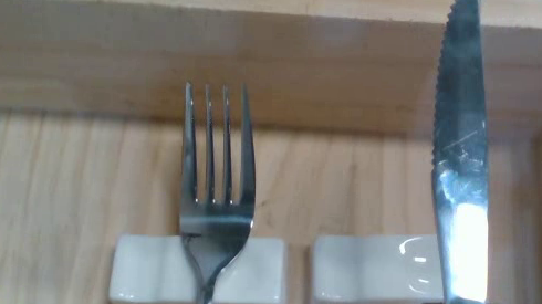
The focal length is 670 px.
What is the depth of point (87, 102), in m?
0.33
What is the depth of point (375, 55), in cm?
27.8
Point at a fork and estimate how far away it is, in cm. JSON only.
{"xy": [216, 228], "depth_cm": 29.5}
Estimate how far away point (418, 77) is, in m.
0.29
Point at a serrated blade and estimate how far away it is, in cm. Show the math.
Position in the image: (459, 176)
Endpoints: (432, 184), (487, 183)
Size in the image = sqrt((487 - 432)^2 + (184 - 183)^2) = 55 px
Real size: about 1.4 cm
Distance from the camera = focal length * real size / size in the image = 670 * 1.4 / 55 = 17.1 cm
